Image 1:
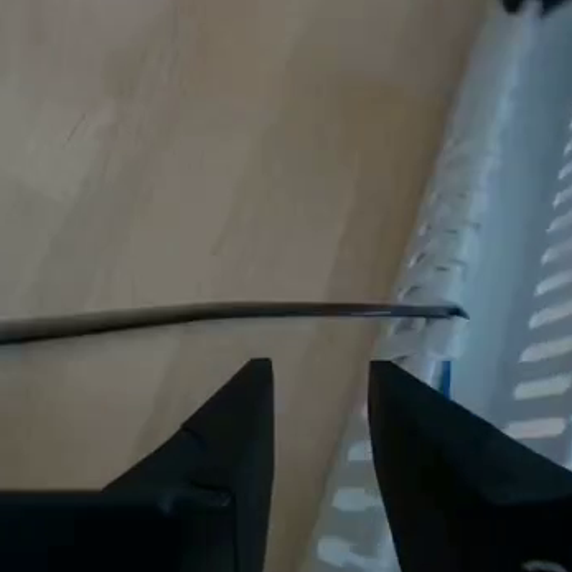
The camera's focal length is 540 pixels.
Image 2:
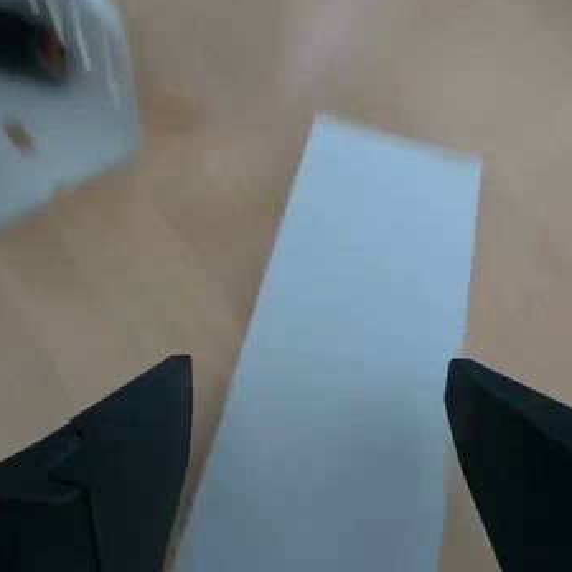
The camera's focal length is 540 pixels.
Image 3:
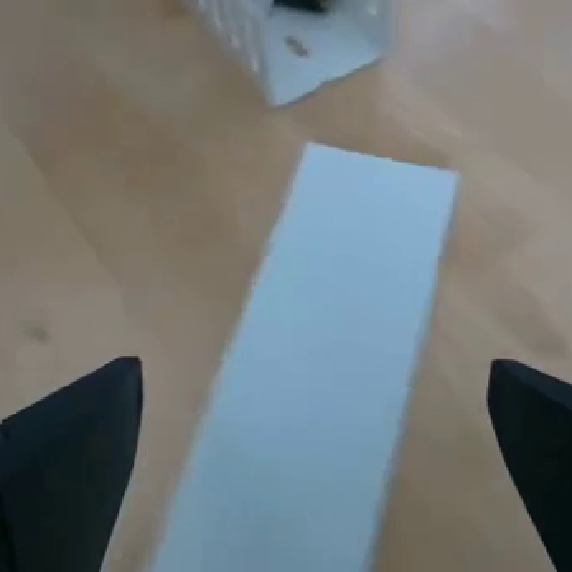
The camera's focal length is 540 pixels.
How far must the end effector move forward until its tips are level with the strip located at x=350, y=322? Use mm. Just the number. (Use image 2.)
41
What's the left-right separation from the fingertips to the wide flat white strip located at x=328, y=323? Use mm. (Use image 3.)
11 to the right
